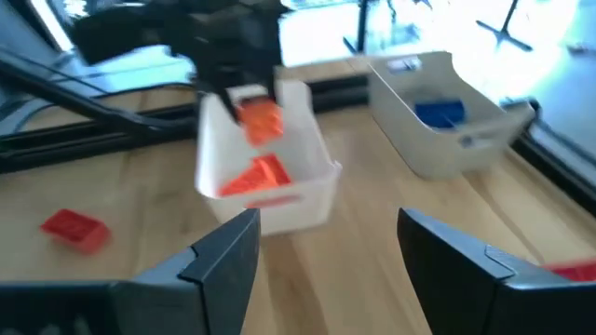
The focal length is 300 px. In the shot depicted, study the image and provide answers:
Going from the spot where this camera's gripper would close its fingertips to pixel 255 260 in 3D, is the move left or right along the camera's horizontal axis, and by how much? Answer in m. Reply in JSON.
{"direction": "left", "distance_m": 0.026}

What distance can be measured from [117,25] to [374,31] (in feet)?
10.82

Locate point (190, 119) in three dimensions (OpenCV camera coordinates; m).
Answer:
(-0.177, -0.075, 0.469)

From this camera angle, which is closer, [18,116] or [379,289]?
[379,289]

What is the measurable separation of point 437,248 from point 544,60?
10.066ft

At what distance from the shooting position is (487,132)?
347 mm

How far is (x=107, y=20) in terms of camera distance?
0.19 metres

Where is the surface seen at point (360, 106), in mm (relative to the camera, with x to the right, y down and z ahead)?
(97, -105, 518)

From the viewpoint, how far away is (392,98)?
403 mm

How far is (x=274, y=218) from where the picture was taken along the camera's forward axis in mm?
313

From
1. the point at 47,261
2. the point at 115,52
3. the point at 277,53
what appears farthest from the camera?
the point at 47,261

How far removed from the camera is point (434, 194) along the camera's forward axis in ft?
1.22

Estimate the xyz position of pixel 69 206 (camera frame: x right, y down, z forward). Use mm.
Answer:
(-302, 50, 384)

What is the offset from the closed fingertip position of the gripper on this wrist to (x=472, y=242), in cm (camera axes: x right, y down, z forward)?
(3.2, 0.0, -3.3)

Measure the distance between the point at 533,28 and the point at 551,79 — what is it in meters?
1.01

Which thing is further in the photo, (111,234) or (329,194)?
(111,234)

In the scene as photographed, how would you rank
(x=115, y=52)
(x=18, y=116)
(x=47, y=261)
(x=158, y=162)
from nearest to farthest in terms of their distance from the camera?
(x=115, y=52) → (x=47, y=261) → (x=158, y=162) → (x=18, y=116)

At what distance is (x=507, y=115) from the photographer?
1.152 ft

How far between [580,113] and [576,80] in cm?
46.7

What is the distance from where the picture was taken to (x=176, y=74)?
618 millimetres

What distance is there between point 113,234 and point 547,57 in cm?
313.5

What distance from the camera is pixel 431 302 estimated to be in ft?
0.27

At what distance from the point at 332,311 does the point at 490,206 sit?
0.740ft

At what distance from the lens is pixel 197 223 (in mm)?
355

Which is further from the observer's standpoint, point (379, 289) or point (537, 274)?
point (379, 289)

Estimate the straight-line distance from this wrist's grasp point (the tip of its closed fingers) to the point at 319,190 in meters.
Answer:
0.19

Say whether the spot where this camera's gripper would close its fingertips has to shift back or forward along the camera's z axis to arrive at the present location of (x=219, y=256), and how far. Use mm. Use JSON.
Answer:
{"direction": "back", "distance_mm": 41}
